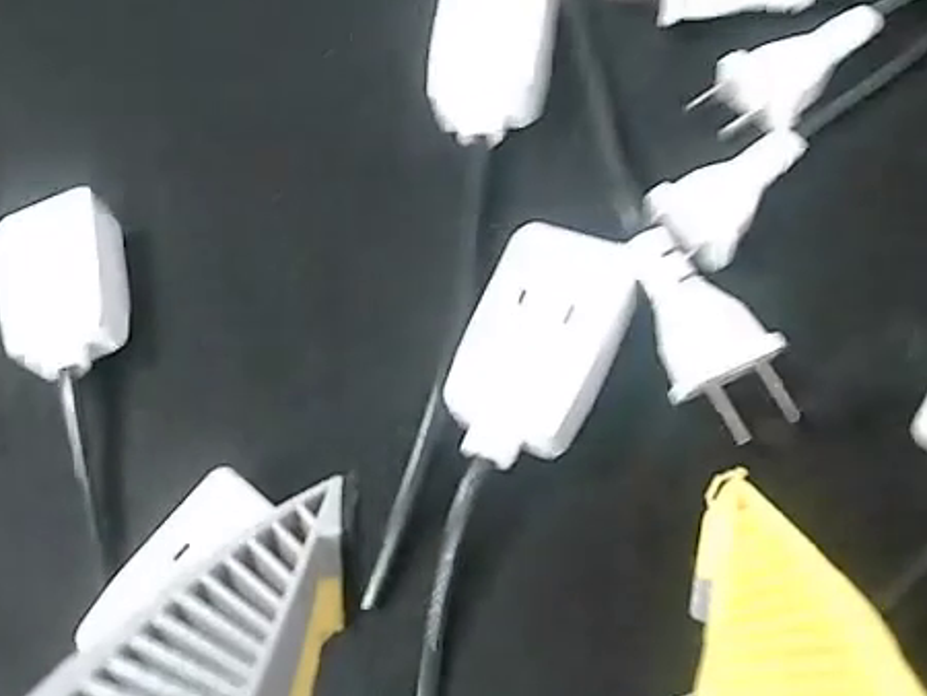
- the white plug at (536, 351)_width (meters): 0.032
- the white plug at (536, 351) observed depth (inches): 8.2
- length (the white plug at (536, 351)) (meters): 0.057
